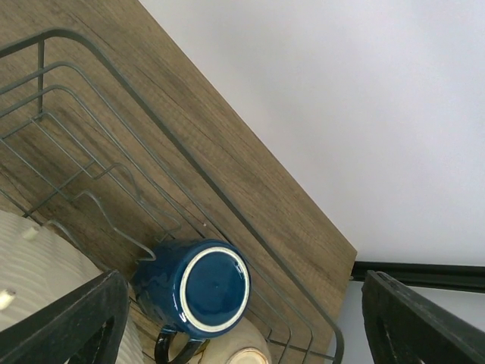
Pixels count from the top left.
[request] To set a cup down as far from the dish rack seen at <98, 114> as possible, which side of the image should it go on, left or right?
[reply] right
[request] After a horizontal flip (left swapped with right), which half of the image would the part of the dish rack seen at <98, 114> be in, left or right?
[reply] right
